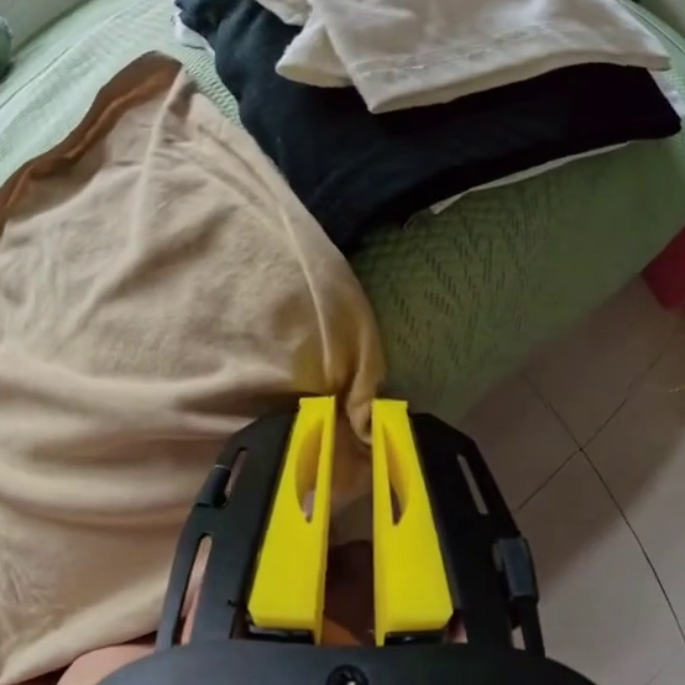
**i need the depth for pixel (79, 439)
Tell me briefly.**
Roughly 14.2 cm.

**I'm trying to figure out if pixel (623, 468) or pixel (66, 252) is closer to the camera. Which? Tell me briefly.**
Pixel (66, 252), it seems.

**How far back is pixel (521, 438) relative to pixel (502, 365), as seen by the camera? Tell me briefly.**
by 41.8 cm

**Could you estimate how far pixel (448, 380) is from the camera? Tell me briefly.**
19.0 cm.

